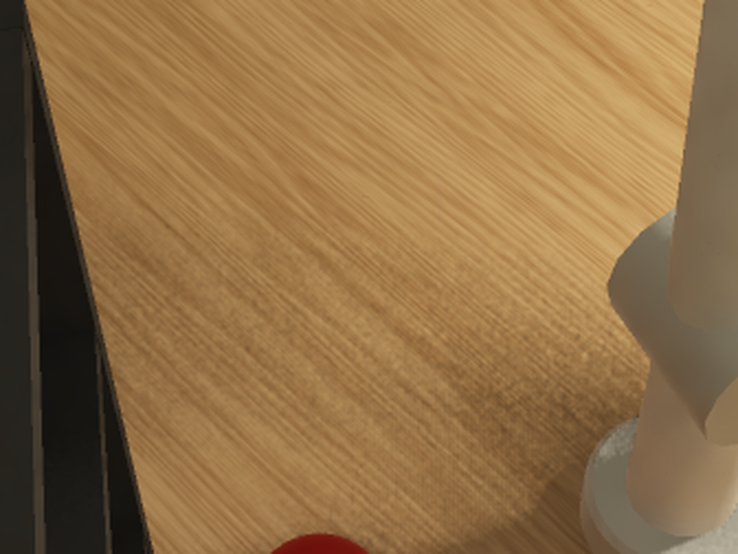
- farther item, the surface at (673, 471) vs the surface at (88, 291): The surface at (673, 471).
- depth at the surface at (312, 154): 109.7 cm.
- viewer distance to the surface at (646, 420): 82.7 cm.
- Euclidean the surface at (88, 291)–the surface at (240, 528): 34.7 cm.
